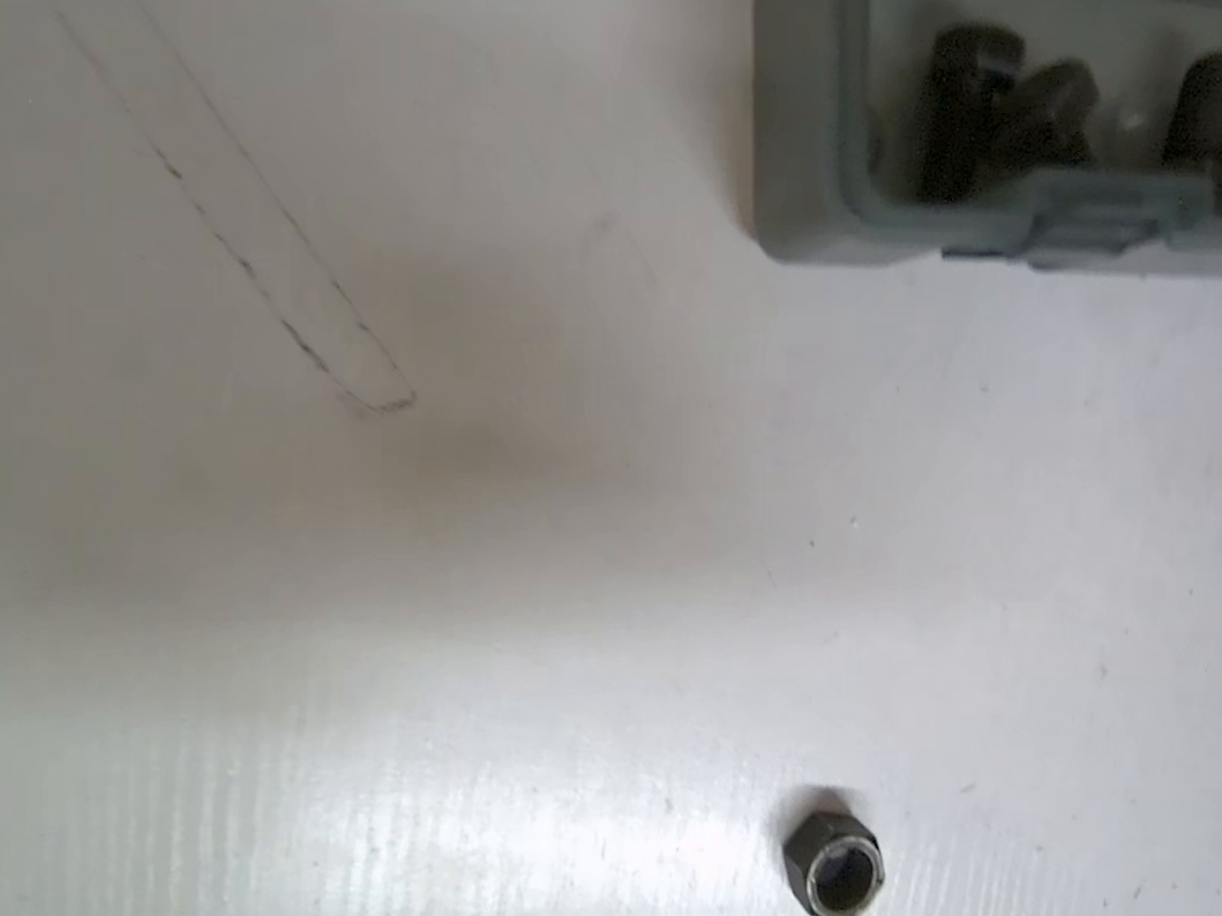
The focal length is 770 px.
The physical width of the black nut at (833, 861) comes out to 0.9 inches.
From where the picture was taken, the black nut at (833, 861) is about 7.2 inches away.
